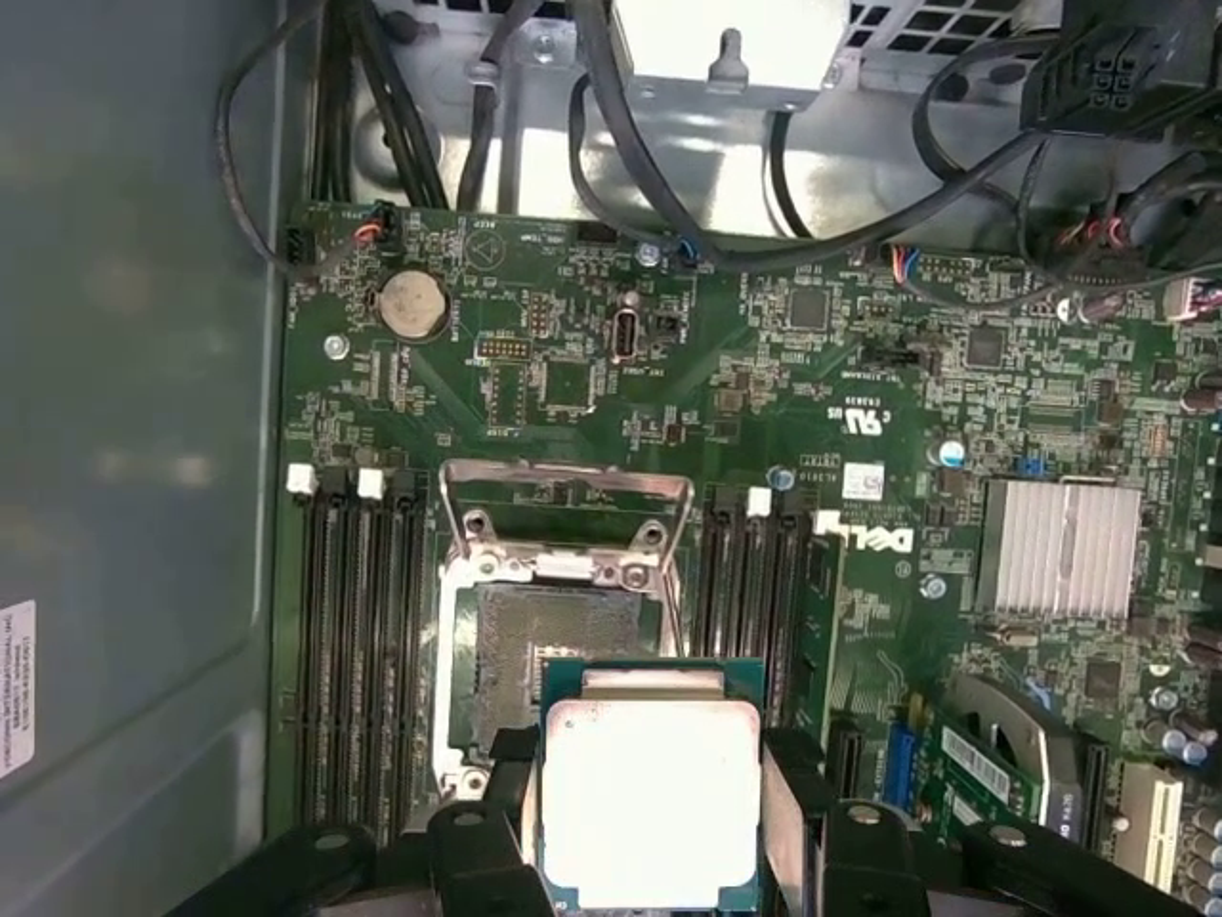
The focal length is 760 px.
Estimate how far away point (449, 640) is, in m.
0.24
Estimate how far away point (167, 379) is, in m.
0.18
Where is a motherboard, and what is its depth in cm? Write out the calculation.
Pixel: (829, 476)
Edges: (277, 516), (1207, 577)
Apparent span = √((1207 − 277)² + (577 − 516)²) = 932 px
True span ≈ 30.5 cm
Depth = focal length × true span ÷ apparent span = 760 × 30.5 ÷ 932 = 24.9 cm
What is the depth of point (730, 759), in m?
0.14
